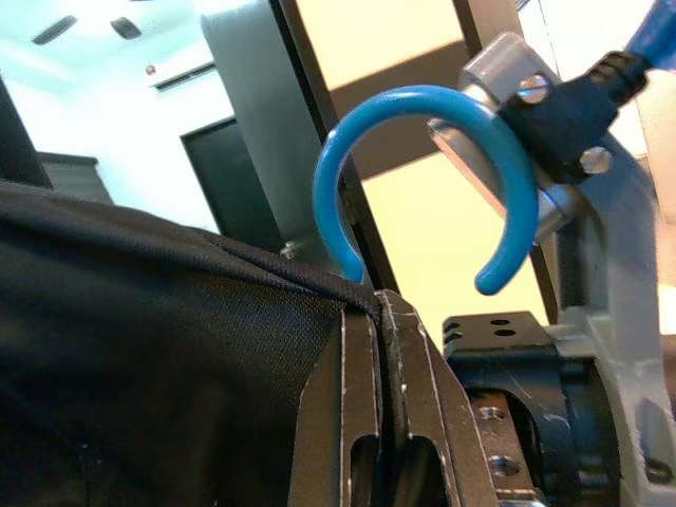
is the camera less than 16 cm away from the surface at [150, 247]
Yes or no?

yes

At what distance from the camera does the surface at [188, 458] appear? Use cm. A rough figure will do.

12

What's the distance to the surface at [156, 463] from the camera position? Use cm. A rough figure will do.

12

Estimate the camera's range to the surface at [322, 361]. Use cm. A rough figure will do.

8

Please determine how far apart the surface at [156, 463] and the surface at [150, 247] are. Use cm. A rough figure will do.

7

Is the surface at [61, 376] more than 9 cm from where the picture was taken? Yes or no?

yes

